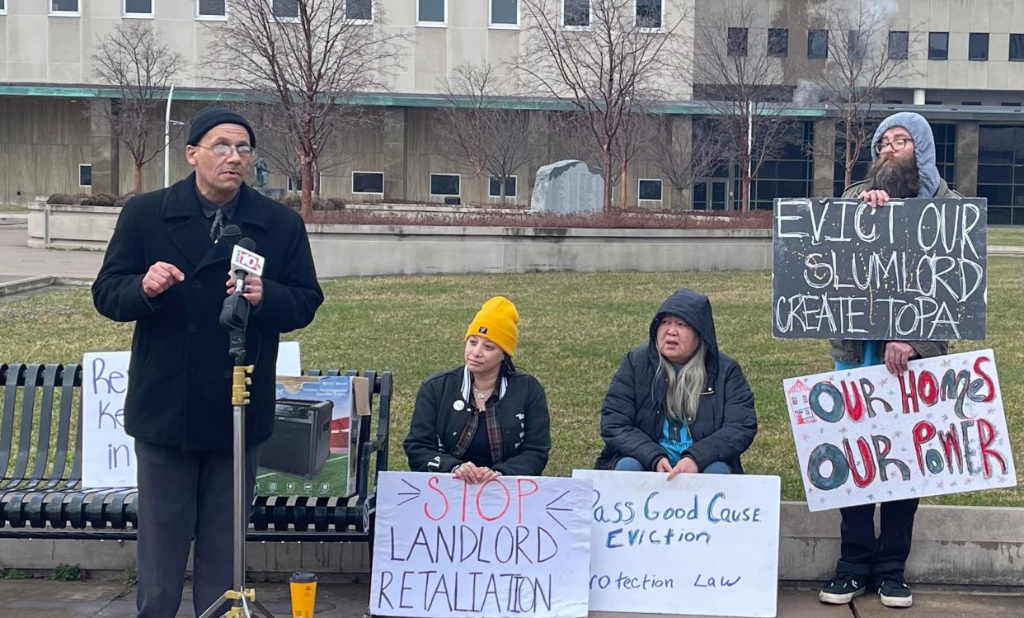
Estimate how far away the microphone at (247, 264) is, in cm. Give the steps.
Edges: (241, 238), (240, 291)
Physical span across the line of sight ≈ 16.9 cm
Span in pixels = √((241 − 240)² + (291 − 238)²) = 53 px
Focal length ≈ 1260 px
Distance = focal length × physical span ÷ span in pixels = 1260 × 16.9 ÷ 53 = 401.8 cm
